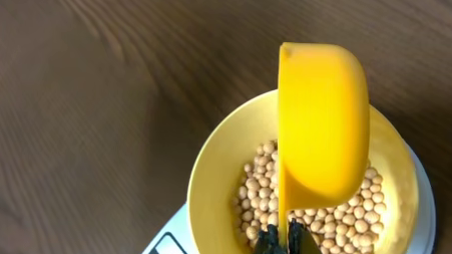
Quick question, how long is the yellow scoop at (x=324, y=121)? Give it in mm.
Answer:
about 57 millimetres
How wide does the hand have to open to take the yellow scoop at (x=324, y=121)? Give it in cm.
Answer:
about 3.0 centimetres
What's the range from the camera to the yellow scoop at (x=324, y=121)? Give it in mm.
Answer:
about 101 millimetres
